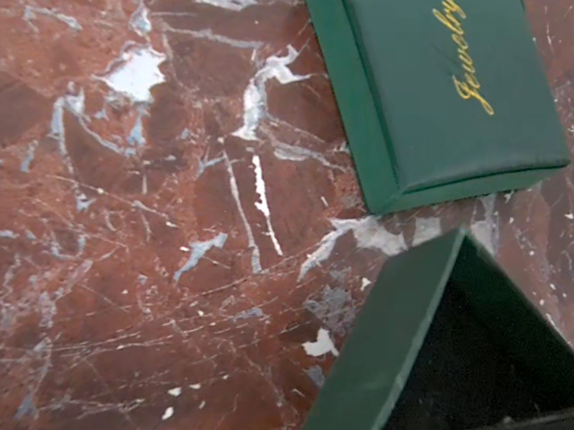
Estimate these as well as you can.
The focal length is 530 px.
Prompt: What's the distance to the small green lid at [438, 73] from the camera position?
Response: Roughly 0.201 meters.

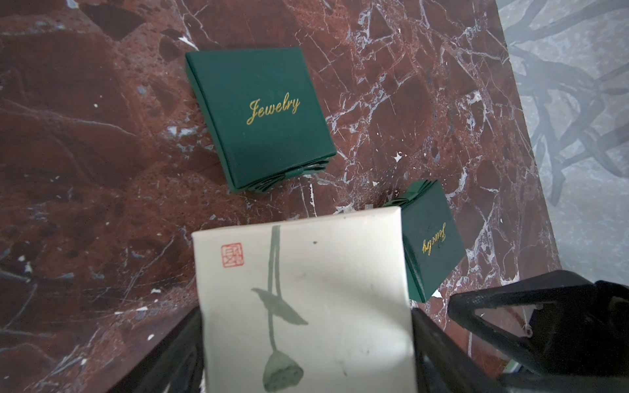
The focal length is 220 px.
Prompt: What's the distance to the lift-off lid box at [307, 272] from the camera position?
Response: Roughly 0.088 meters.

